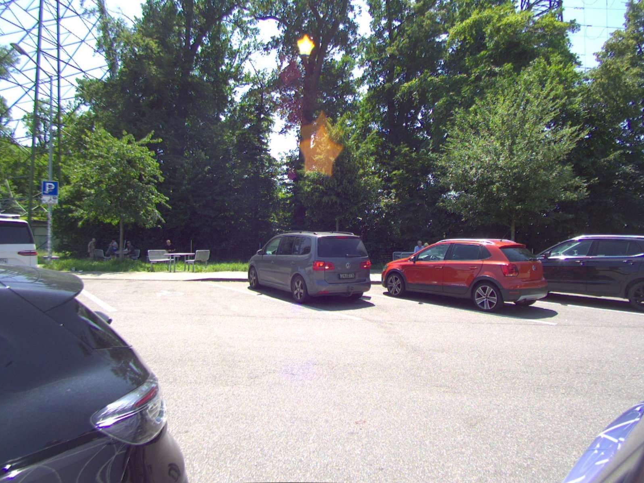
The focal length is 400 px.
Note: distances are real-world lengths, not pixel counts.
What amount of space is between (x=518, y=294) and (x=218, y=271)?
10.6m

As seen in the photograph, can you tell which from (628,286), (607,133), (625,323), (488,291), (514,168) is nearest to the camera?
(625,323)

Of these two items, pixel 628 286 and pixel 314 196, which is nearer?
pixel 628 286

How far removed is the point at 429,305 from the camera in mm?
8943

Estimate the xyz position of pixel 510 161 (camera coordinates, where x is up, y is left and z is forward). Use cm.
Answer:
(303, -735, 1632)

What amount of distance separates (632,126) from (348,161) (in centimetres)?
1547

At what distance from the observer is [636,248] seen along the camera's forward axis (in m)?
9.24

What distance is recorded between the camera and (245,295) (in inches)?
394

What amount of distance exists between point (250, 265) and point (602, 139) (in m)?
21.0

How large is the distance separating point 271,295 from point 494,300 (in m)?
5.10

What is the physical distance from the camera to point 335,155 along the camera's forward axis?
62.6ft

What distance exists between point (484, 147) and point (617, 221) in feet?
25.5

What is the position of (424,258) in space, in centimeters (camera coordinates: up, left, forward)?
(-40, -249, 1007)

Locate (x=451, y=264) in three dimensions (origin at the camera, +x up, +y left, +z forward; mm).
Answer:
(-500, -2899, 9281)

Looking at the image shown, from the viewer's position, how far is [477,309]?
860 cm

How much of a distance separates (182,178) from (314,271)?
20844 millimetres

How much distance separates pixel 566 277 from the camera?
1008cm

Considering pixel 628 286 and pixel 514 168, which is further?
pixel 514 168

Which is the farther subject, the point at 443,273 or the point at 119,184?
the point at 119,184

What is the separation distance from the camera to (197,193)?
2652cm

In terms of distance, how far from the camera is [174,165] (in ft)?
84.2

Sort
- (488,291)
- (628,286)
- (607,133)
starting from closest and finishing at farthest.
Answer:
(488,291), (628,286), (607,133)

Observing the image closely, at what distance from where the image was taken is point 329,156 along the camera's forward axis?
705 inches
